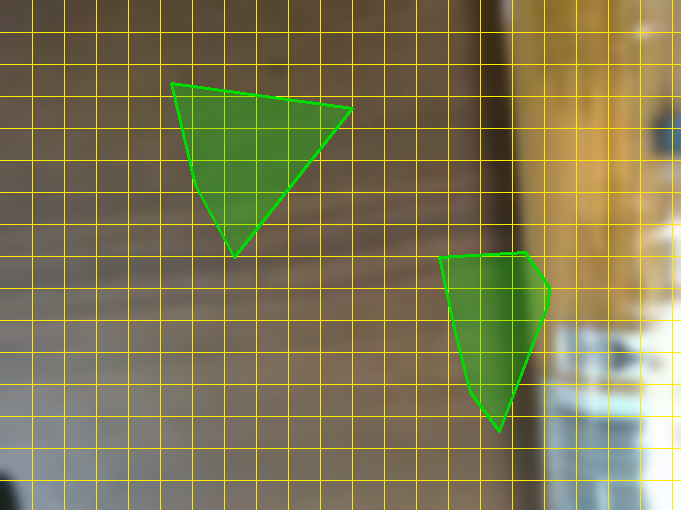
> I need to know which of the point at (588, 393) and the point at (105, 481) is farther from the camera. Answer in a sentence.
The more distant is the point at (105, 481).
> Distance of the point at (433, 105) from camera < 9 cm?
no
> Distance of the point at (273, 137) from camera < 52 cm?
yes
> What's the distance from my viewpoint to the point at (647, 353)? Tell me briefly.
About 18.0 cm.
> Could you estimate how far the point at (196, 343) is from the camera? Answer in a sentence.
It's about 26.0 cm away.
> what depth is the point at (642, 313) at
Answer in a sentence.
That's 17.9 cm.
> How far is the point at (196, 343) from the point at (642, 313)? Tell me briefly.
approx 13.3 cm
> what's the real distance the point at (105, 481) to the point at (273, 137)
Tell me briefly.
Around 12.7 cm.
